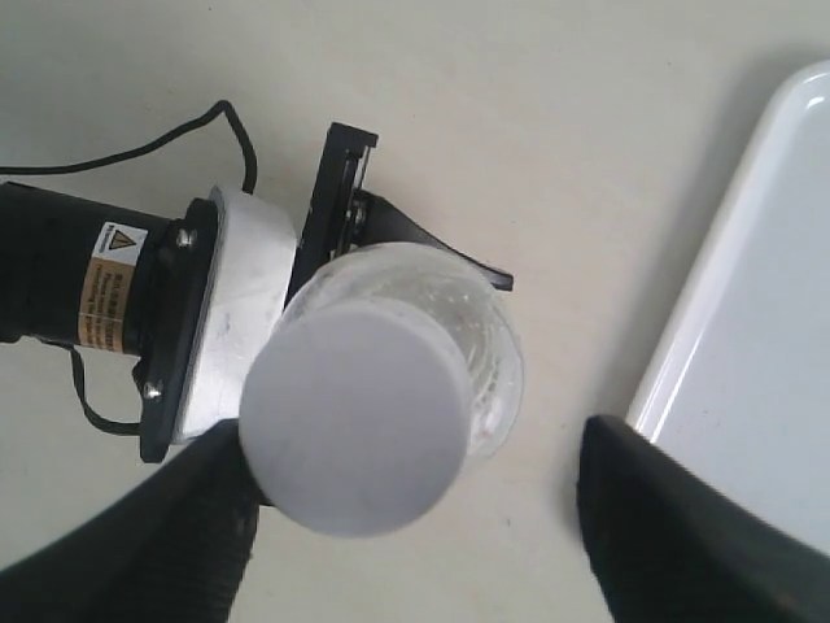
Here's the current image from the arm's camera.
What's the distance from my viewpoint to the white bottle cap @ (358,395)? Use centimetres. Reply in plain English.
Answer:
From where the picture was taken, the white bottle cap @ (358,395) is about 10.1 cm away.
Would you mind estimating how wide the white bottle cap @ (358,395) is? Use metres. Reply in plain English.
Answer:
The span of the white bottle cap @ (358,395) from edge to edge is 0.037 m.
